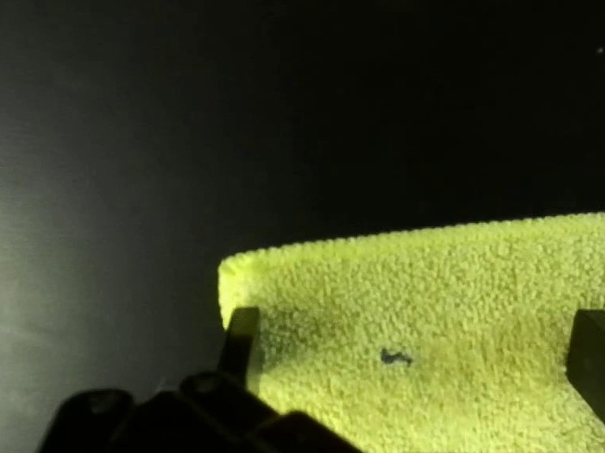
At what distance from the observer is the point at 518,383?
6.44 inches

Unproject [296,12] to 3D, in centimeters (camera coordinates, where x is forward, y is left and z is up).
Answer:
(15.0, 0.1, 5.5)

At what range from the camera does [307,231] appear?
16.0 cm

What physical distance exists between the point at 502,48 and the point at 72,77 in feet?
0.368

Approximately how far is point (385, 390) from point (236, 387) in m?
0.064

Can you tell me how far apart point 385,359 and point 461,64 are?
8.3cm

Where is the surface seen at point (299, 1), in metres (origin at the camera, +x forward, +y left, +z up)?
(0.150, 0.001, 0.057)

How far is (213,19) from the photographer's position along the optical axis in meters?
0.150

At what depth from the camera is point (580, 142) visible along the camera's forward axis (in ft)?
0.512

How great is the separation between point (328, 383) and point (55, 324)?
3.13 inches

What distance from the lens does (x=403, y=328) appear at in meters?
0.161

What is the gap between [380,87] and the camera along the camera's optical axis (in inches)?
6.04

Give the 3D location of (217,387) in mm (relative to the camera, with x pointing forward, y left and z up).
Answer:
(113, 17, -32)

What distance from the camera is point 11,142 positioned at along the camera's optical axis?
0.511 ft

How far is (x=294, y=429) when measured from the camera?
0.305 feet

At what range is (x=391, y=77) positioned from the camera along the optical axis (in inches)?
6.02

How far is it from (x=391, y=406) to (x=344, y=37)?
0.336ft

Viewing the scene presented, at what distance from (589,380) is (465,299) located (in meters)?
0.037
